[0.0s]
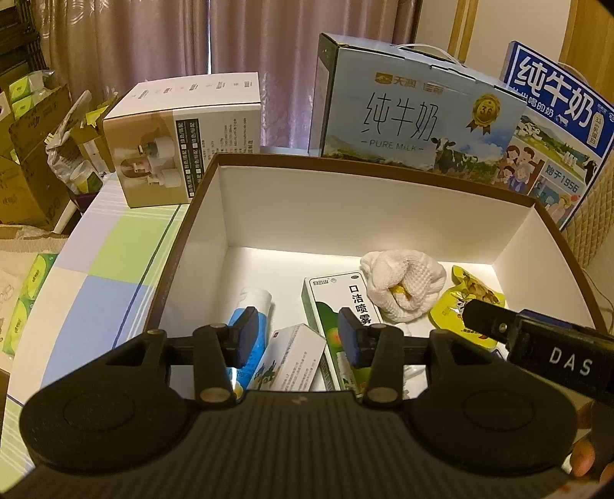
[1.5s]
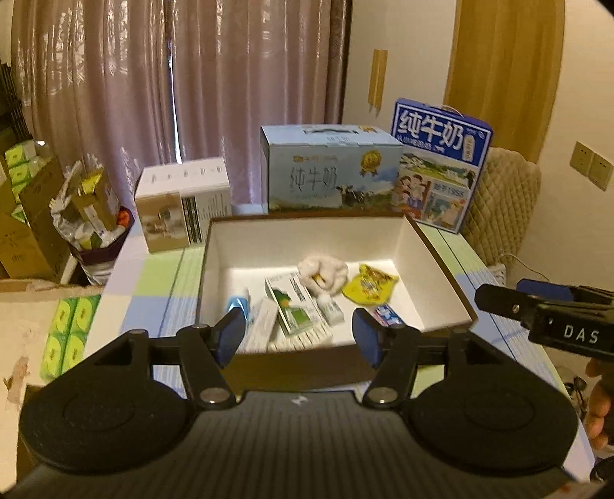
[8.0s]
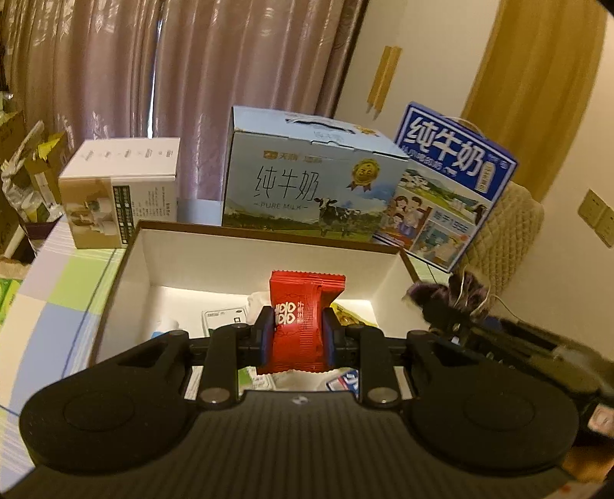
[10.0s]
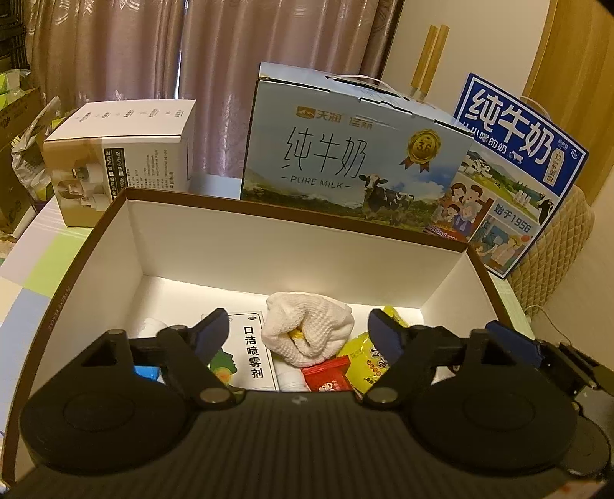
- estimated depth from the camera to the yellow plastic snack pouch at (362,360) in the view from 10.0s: 10.5 inches
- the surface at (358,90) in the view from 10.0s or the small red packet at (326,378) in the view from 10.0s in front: The small red packet at (326,378) in the view from 10.0s
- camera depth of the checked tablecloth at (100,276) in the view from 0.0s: 10.3 inches
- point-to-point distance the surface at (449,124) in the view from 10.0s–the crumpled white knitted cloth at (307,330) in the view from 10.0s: 11.3 inches
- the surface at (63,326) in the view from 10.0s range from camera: 5.2 inches
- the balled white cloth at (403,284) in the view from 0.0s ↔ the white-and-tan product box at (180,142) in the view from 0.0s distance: 10.7 inches
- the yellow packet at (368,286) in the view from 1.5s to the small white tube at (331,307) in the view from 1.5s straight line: 3.4 inches
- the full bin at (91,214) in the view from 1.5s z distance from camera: 32.3 inches
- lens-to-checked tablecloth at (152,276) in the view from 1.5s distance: 19.1 inches
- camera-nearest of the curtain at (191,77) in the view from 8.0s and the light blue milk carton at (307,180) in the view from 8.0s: The light blue milk carton
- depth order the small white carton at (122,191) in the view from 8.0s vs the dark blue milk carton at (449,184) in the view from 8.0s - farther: The dark blue milk carton
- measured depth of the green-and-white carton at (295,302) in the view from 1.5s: 16.9 inches
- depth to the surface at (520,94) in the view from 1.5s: 23.0 inches
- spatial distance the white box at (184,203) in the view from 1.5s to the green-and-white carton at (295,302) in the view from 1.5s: 10.5 inches
